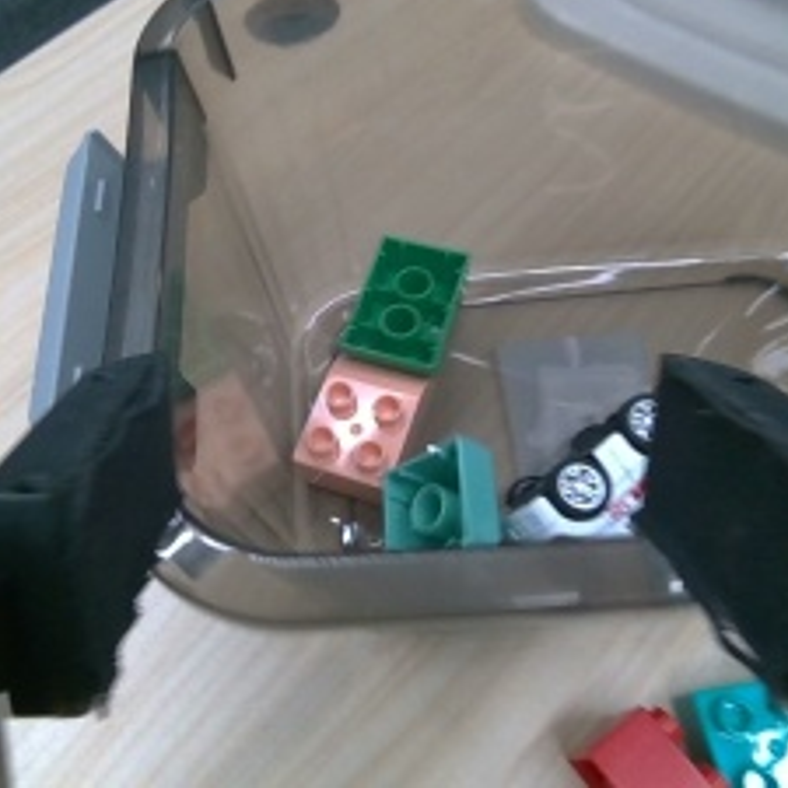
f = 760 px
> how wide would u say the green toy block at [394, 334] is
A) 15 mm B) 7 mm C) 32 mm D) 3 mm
C
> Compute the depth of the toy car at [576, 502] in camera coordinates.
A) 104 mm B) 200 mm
B
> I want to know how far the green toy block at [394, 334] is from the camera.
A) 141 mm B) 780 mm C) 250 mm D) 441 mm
C
